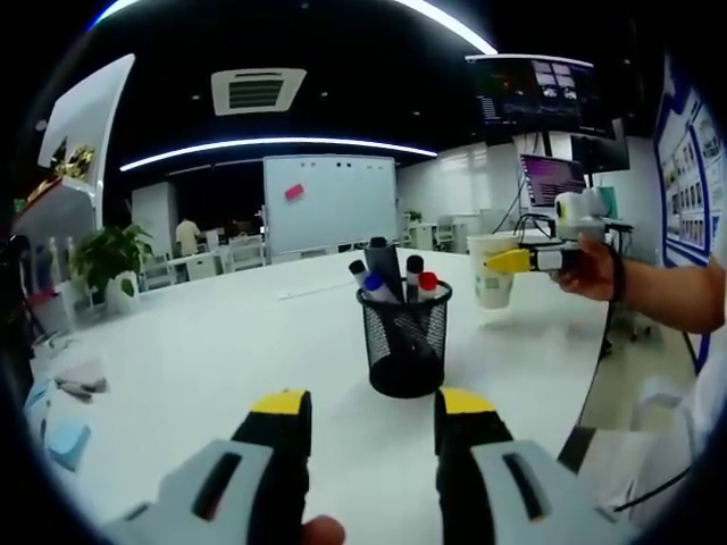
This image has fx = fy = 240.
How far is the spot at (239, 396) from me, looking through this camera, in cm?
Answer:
20.9 cm.
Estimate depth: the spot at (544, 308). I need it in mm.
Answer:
349 mm.
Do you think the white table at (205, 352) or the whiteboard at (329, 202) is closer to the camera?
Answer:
The white table.
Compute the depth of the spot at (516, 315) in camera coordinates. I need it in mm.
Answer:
346 mm.
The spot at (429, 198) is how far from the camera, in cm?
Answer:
592.4 cm.
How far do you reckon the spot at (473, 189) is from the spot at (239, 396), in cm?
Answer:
573.8 cm.
